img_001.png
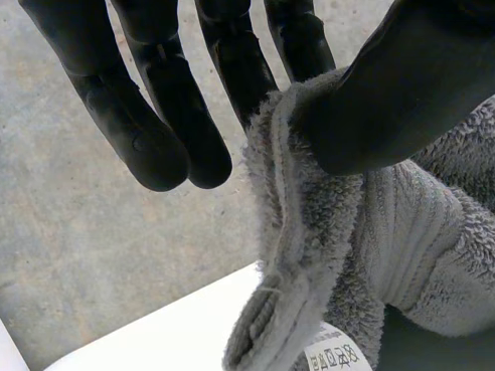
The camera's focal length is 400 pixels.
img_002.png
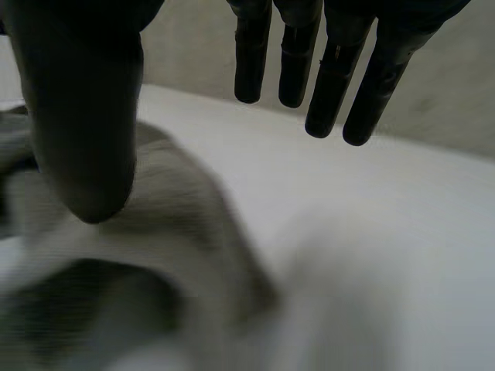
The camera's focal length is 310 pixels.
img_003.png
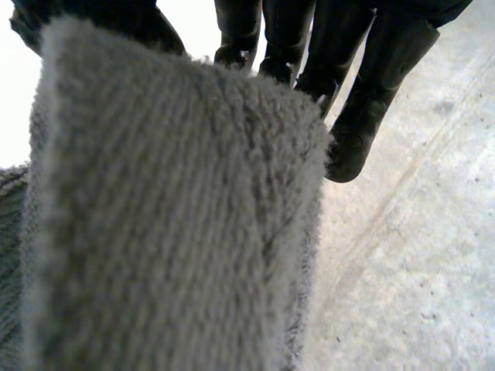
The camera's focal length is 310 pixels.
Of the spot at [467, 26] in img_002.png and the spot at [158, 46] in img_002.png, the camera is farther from the spot at [158, 46] in img_002.png.
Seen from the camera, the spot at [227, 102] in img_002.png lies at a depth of 766 millimeters.
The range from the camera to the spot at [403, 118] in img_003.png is 797 millimeters.
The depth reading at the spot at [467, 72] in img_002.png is 496 millimeters.
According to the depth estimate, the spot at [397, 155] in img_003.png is 753 millimeters from the camera.
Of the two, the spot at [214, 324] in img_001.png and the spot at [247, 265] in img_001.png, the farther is the spot at [247, 265] in img_001.png.
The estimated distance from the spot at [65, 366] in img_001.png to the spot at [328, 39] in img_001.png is 656 millimeters.
